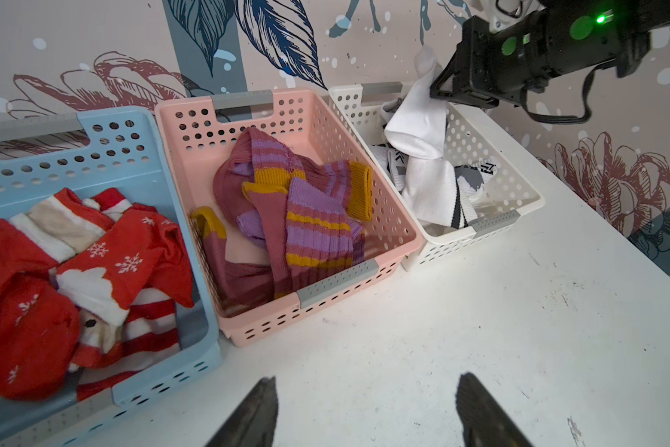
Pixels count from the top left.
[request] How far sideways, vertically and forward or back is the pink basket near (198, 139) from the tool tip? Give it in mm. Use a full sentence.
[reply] It needs 226 millimeters to the left, 4 millimeters up and 340 millimeters forward.
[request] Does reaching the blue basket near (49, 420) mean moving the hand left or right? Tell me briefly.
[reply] Left for the blue basket near (49, 420).
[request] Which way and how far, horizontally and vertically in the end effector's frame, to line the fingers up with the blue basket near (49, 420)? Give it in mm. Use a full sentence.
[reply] It's 179 millimeters to the left and 80 millimeters down in the gripper's frame.
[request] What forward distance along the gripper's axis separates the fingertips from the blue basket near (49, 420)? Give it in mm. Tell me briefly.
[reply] Roughly 37 millimeters.
